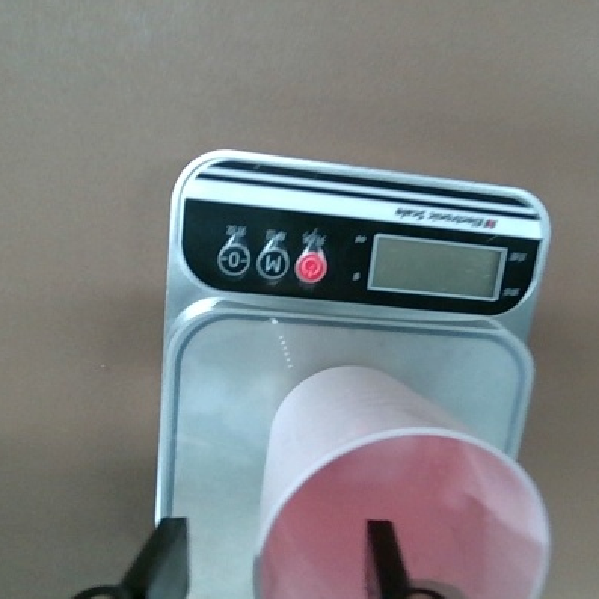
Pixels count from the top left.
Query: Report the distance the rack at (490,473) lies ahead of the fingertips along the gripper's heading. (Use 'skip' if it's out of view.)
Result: skip
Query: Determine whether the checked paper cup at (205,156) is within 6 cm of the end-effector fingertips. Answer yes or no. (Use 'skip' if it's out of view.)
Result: skip
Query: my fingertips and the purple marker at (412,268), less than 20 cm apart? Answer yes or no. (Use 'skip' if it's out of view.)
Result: skip
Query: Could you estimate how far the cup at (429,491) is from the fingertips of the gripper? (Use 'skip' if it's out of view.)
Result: about 8 cm
